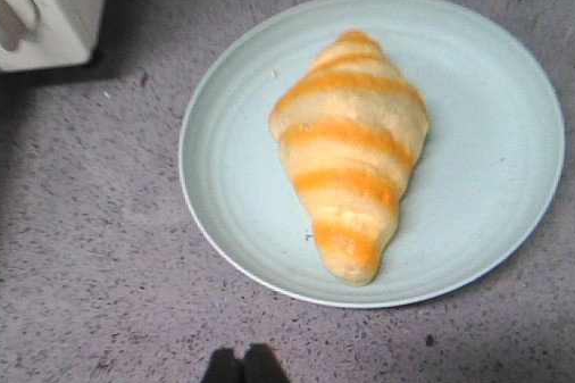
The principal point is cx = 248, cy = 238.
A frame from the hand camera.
Where is the bread located with respect to the camera? Answer as x, y, z in m, with axes x right, y down, z forward.
[0.051, -0.044, 0.275]

